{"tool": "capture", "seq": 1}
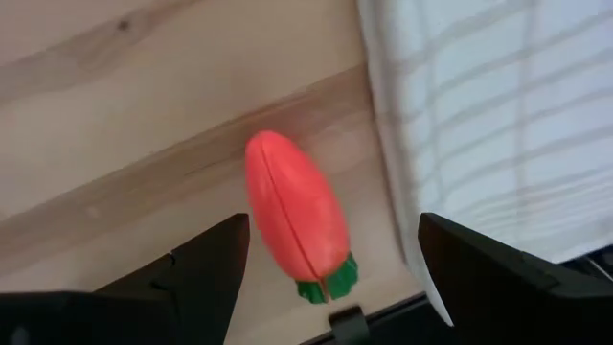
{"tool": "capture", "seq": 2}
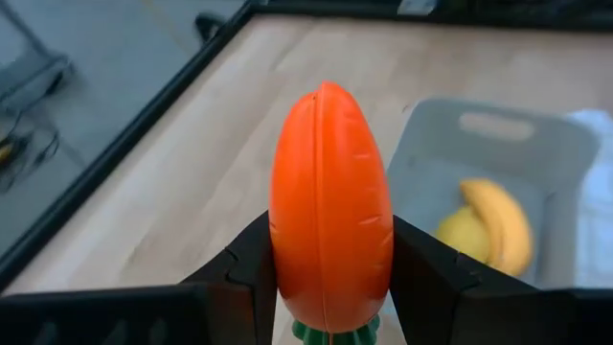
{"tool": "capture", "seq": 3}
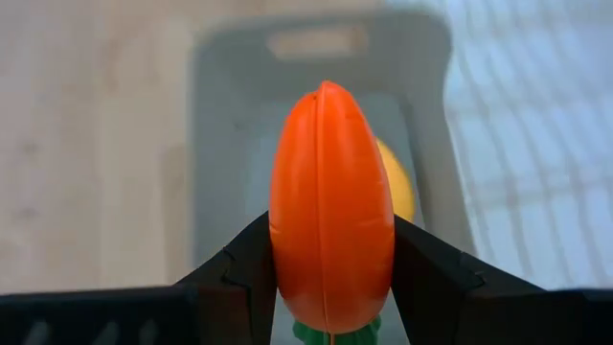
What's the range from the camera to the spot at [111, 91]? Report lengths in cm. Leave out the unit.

24.4

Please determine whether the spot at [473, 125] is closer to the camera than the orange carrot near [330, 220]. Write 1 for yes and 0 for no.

0

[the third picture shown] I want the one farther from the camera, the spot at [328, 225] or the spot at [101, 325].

spot at [328, 225]

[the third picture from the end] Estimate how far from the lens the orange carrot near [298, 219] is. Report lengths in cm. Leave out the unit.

12.2

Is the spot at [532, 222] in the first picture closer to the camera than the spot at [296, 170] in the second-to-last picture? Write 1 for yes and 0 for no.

0

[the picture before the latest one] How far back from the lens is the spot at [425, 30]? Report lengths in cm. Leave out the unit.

46.8

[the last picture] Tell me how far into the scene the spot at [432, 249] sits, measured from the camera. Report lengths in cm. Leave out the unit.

7.7

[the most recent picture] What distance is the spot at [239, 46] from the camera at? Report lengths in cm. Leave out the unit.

18.1

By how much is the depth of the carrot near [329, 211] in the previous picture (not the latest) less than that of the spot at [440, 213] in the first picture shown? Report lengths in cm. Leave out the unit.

9.3

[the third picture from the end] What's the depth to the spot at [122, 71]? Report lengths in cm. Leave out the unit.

10.7

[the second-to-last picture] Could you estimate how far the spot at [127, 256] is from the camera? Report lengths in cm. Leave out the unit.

32.6

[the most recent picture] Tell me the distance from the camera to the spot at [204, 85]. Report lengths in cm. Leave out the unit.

18.1

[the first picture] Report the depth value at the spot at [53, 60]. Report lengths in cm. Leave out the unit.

10.1

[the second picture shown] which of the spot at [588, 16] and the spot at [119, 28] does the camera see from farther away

spot at [119, 28]

